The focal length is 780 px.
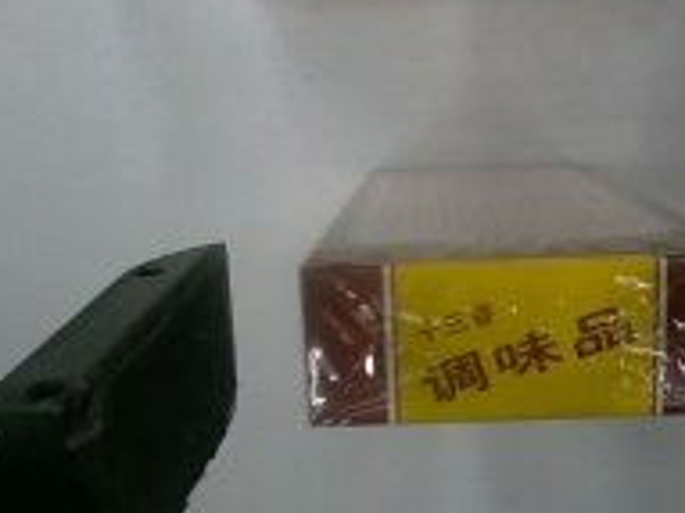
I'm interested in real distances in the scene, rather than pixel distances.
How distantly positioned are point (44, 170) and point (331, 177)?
0.080 meters

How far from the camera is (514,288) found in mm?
98

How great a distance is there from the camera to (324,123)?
0.722 ft

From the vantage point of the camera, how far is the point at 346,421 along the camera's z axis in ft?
0.349

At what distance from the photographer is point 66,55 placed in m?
0.225

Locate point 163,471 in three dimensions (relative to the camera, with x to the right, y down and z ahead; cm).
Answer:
(-1.8, 2.2, 8.2)

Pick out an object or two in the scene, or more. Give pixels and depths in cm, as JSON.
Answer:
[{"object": "box", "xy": [518, 310], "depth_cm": 9.9}]

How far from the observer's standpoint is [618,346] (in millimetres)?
98

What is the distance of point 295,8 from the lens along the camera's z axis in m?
0.215

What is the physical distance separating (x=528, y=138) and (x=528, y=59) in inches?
0.85

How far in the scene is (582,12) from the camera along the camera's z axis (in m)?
0.206

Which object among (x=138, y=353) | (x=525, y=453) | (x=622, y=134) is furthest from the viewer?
(x=525, y=453)

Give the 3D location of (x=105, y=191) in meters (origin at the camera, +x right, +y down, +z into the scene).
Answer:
(-0.065, -0.018, 0.231)

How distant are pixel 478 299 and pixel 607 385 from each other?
0.068 feet

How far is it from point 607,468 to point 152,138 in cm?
16.5

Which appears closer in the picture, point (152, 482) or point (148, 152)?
point (152, 482)

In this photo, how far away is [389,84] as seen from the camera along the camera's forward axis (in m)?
0.216

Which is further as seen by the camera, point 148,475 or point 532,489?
point 532,489
